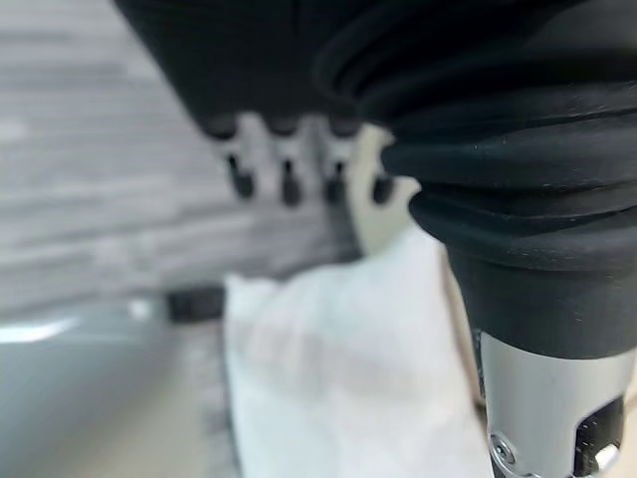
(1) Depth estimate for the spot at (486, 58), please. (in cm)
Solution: 5.3 centimetres
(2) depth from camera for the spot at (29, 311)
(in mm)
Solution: 521 millimetres
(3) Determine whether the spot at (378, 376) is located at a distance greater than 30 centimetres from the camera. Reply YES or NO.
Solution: YES
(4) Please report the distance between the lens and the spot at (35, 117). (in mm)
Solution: 577 millimetres
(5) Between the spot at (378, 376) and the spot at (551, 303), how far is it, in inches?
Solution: 14.8 inches
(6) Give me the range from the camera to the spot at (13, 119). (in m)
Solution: 0.560 metres
